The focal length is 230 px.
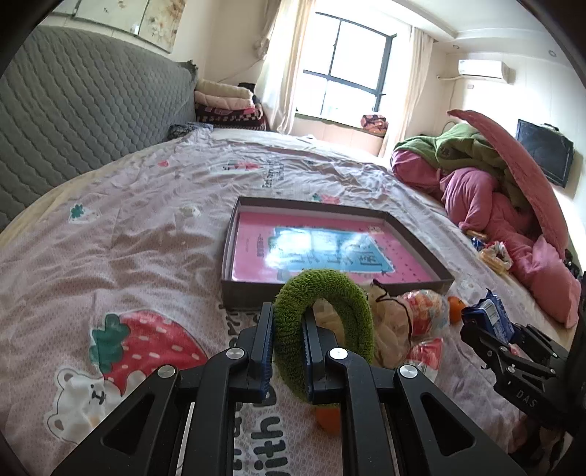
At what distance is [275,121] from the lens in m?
2.323

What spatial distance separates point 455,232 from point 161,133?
1.421m

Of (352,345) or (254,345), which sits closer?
(254,345)

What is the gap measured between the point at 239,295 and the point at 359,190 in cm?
54.7

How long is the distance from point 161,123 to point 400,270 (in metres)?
1.305

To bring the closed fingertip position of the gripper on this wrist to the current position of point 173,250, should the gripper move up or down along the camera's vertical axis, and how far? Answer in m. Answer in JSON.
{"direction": "up", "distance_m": 0.035}

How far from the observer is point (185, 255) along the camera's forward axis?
0.269 meters

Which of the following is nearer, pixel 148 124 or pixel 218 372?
pixel 218 372

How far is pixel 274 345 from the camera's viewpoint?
3.90 inches

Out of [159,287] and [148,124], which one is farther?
[148,124]

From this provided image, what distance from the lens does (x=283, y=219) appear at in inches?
15.65

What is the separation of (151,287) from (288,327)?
0.188 metres

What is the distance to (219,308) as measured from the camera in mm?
207

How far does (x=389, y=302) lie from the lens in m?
0.171

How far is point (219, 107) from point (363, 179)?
4.885 feet

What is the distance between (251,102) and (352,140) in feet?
5.445

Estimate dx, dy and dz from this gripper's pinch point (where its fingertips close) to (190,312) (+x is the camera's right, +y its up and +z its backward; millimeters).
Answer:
(-94, -23, -64)

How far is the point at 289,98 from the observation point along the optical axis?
221.7 cm

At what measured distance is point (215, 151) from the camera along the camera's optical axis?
72.3 centimetres

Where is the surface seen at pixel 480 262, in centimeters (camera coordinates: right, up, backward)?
(43.8, -2.5, -38.1)

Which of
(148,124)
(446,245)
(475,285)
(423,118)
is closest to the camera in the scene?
(475,285)

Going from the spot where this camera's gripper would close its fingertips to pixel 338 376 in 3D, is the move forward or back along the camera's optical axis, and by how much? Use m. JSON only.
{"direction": "back", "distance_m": 0.062}

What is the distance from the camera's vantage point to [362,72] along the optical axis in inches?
104.80

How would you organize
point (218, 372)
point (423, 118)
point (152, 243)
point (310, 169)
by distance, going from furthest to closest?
1. point (423, 118)
2. point (310, 169)
3. point (152, 243)
4. point (218, 372)

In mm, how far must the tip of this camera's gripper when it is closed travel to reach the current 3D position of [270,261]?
160

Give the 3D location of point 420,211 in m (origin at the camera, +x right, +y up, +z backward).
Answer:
(0.393, 0.119, -0.593)

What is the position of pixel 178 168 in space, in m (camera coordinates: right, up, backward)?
(-0.297, 0.222, -0.525)
